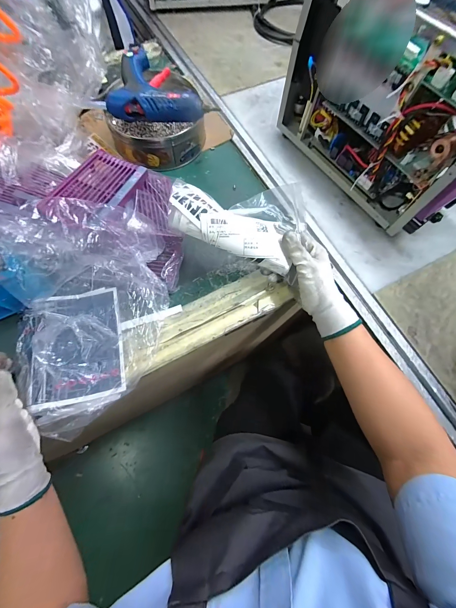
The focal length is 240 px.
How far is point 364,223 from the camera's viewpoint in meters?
0.46

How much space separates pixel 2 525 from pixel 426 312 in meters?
0.64

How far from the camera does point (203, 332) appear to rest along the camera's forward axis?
1.205ft

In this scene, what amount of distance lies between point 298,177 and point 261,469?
587 mm

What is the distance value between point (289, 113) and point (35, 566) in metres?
0.81

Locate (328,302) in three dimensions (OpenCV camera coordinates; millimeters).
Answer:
(138, -2, 329)

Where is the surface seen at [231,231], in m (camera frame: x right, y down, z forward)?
(0.005, -0.099, 0.326)

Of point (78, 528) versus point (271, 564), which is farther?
point (78, 528)

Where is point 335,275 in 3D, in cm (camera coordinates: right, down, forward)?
(19.0, -5.1, 42.4)

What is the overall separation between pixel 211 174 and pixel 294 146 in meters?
0.20

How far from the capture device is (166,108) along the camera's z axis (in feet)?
1.36

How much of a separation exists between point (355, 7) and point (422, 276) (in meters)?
0.42

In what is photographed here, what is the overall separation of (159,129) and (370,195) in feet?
1.45

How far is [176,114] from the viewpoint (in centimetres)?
42.0

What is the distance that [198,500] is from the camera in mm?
440

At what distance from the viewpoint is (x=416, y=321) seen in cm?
39.9

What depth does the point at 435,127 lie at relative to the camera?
373mm

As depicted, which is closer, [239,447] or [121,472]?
[239,447]

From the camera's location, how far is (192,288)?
39.5 centimetres

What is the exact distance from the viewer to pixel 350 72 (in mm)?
379

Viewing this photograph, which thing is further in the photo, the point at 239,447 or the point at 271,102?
the point at 271,102

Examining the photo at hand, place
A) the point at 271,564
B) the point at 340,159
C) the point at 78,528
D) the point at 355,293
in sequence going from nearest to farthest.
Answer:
the point at 271,564 < the point at 355,293 < the point at 340,159 < the point at 78,528

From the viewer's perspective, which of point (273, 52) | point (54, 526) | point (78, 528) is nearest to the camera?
point (54, 526)
